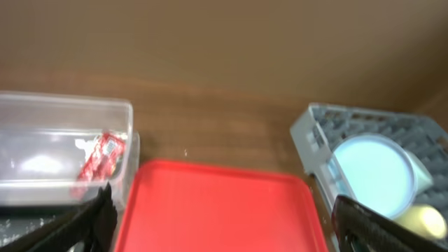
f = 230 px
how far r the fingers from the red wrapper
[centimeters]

About 42.1 cm

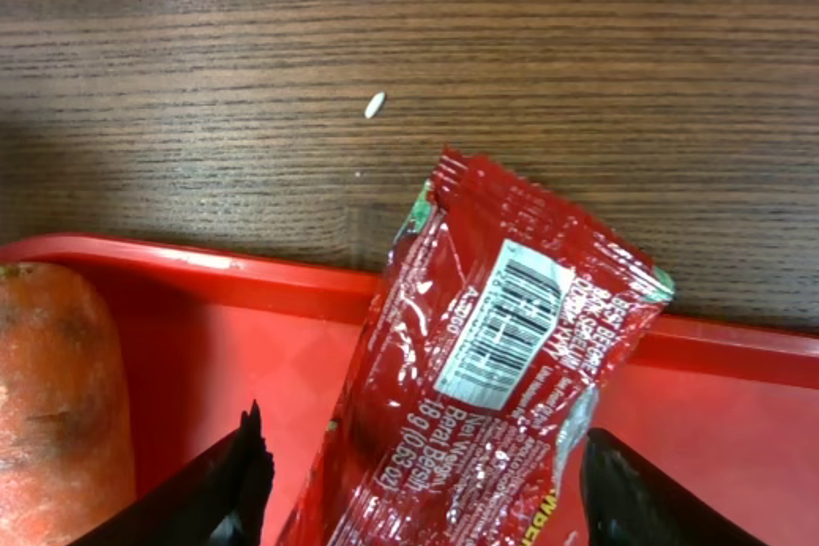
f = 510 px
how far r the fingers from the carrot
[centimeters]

About 7.7 cm

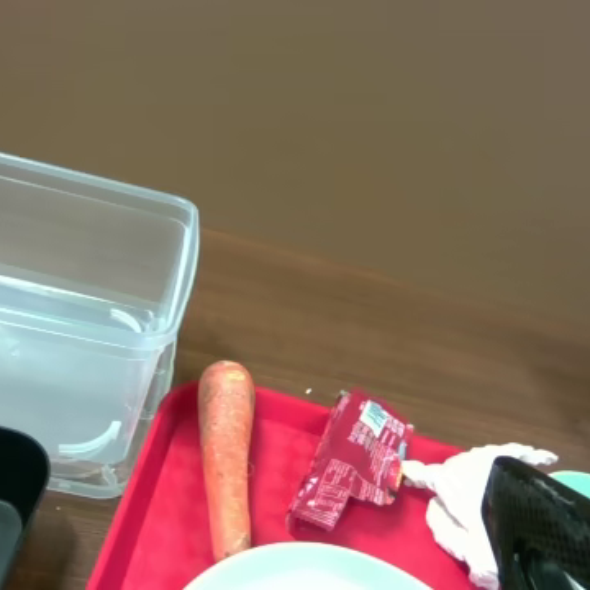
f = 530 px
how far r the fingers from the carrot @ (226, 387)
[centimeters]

About 22.9 cm

